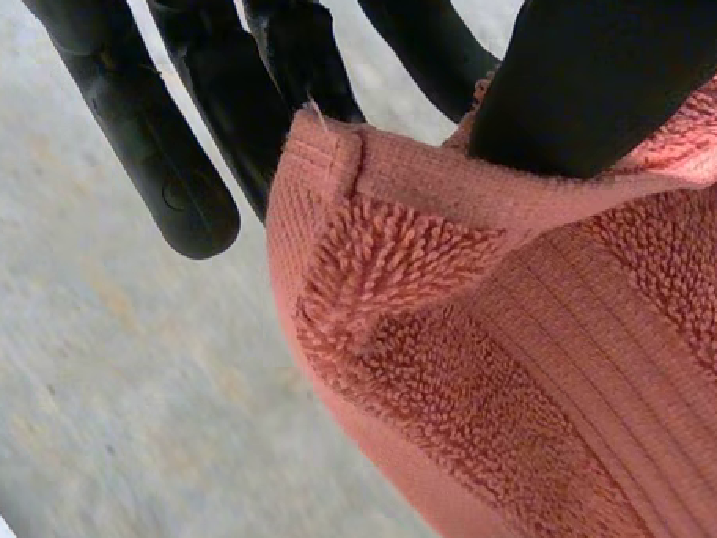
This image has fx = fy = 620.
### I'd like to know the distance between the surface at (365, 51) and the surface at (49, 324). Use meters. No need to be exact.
Approx. 0.48 m

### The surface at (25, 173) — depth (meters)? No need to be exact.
Approx. 0.70 m

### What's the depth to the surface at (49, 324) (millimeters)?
Approx. 682 mm

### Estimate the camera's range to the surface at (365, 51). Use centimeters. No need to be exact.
Approx. 74 cm

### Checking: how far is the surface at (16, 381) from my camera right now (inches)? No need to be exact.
Approx. 27 in

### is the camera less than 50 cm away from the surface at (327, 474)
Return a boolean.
False

